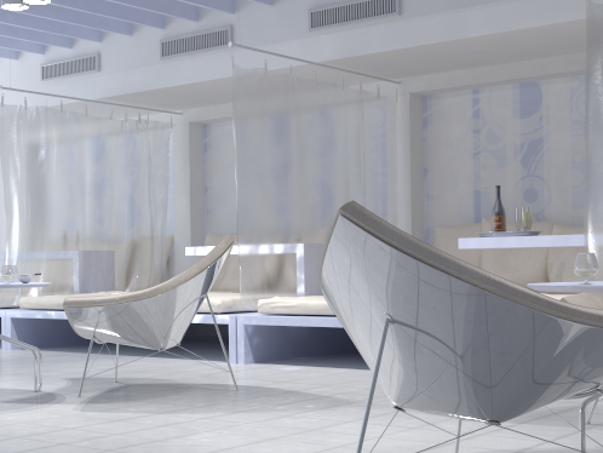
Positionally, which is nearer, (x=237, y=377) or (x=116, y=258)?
(x=237, y=377)

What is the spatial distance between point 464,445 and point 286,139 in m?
3.76

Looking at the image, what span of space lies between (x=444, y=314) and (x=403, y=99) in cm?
583

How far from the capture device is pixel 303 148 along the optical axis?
283 inches

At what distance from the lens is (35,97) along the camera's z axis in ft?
30.2

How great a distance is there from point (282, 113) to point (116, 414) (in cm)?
319

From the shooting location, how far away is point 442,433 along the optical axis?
386 centimetres

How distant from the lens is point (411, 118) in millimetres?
8256

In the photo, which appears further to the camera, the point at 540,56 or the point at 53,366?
the point at 540,56

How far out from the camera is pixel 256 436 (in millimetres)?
3774

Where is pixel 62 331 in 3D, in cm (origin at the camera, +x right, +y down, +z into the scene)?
(-186, 82, 823)

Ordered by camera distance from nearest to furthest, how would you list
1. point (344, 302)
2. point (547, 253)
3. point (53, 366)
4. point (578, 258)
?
point (344, 302) → point (578, 258) → point (53, 366) → point (547, 253)

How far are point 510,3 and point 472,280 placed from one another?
4.55 meters

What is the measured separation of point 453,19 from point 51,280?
3.60 meters

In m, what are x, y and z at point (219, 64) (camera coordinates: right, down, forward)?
(-0.61, -1.20, 8.02)

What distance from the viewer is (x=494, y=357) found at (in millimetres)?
2576

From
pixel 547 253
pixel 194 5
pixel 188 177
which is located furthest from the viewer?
pixel 188 177

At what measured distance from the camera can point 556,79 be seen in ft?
25.6

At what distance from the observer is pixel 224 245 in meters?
5.15

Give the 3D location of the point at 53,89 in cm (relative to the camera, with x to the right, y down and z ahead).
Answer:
(-212, -118, 907)

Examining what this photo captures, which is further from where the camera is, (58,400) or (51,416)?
(58,400)

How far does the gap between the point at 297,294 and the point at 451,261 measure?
4612mm

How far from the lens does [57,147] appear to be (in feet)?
27.5
